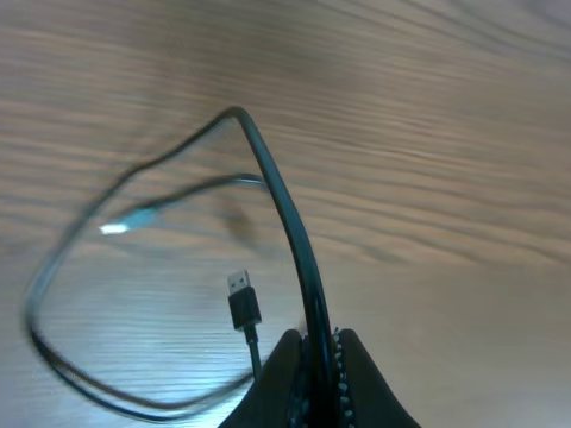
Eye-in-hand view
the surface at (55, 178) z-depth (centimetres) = 25.9
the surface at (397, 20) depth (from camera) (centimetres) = 31.3
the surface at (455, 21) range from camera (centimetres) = 32.5
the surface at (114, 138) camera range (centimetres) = 26.7
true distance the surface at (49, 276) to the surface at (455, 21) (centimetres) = 36.9
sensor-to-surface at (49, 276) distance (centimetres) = 25.7
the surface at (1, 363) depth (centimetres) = 25.1
